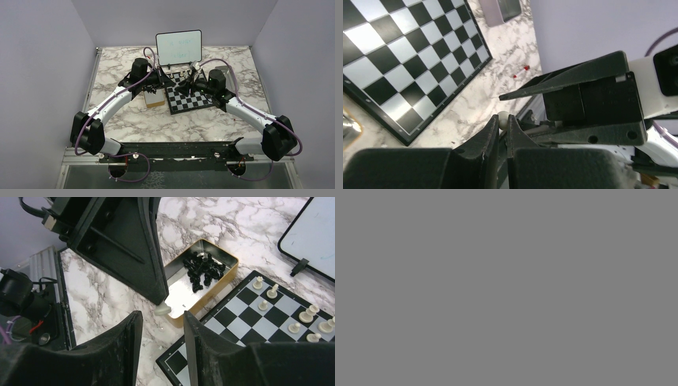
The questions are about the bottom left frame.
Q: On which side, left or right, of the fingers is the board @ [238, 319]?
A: To line up with the board @ [238, 319], the gripper must shift right.
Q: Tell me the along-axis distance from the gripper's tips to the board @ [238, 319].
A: Projected onto the approach axis, the distance from the fingertips to the board @ [238, 319] comes to 8.9 cm.
